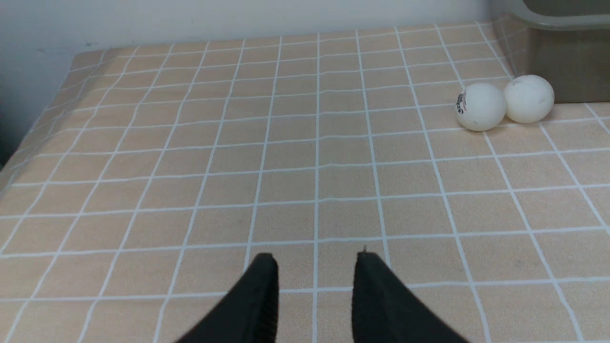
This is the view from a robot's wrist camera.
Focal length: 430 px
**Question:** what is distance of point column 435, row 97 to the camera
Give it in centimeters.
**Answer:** 41.7 cm

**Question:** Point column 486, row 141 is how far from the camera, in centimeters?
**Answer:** 36.2 cm

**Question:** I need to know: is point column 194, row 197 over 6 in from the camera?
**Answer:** yes

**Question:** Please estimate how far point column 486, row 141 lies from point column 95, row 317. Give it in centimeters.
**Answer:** 32.0 cm

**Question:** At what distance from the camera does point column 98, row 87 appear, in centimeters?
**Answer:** 49.8 cm

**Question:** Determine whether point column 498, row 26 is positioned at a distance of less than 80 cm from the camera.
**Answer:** yes

